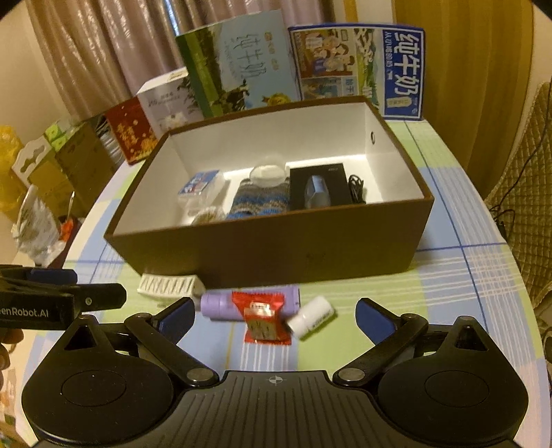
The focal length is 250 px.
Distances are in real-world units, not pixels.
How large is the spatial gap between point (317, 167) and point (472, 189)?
0.890 feet

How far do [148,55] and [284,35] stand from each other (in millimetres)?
1231

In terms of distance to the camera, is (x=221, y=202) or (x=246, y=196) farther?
(x=221, y=202)

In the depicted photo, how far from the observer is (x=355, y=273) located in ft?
0.924

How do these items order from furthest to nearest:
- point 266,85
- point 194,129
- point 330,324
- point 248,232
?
1. point 266,85
2. point 194,129
3. point 330,324
4. point 248,232

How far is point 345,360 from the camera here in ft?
0.764

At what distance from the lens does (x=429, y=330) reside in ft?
0.249

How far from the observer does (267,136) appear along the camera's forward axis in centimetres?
40.6

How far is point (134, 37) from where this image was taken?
0.952m

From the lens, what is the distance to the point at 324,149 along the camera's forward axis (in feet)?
1.387

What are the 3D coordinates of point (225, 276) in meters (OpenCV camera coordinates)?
(-0.057, 0.044, 0.290)

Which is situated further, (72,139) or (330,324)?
(72,139)

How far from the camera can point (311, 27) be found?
37.0cm

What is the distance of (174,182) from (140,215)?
11.9cm

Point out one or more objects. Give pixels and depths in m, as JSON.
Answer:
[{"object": "purple tube", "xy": [220, 305], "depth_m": 0.272}, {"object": "small white bottle", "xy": [311, 317], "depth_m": 0.248}, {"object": "red sachet", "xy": [262, 319], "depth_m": 0.231}, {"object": "white comb", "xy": [168, 286], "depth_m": 0.283}, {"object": "checked tablecloth", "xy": [459, 286], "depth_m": 0.250}, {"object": "brown box", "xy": [276, 255], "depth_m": 0.254}]

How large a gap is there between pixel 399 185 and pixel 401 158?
0.035 metres

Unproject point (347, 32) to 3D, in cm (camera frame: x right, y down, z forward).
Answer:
(13.9, -39.7, 36.6)

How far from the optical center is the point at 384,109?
0.484 metres
